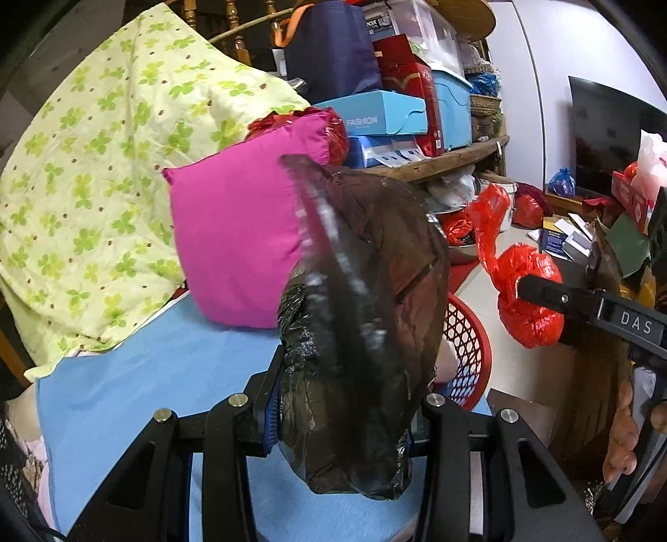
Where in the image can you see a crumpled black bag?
[354,333]

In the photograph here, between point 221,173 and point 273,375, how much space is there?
0.402 metres

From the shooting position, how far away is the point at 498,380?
648 mm

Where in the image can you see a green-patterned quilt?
(104, 166)

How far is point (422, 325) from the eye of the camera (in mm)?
73

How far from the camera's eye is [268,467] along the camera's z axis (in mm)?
278

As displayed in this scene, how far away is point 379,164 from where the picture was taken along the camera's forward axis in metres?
0.550

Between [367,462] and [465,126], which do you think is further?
[465,126]

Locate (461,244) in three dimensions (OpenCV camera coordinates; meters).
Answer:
(0.632, -0.211, 1.134)

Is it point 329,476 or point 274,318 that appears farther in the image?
point 274,318

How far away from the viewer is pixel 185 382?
417mm

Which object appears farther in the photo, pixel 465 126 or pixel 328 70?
pixel 465 126

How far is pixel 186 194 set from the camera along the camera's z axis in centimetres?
41.5

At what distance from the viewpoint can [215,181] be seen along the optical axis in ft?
1.254

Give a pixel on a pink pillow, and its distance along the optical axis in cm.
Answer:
(234, 233), 39.2 cm

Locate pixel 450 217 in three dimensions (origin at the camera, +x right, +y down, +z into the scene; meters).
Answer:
(0.578, -0.343, 1.125)

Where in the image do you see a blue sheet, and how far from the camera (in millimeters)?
[146, 375], 445 millimeters

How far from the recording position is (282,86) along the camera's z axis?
53.2 cm

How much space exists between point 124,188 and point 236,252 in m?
0.776

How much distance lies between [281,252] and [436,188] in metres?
0.977

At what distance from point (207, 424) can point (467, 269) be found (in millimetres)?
1349
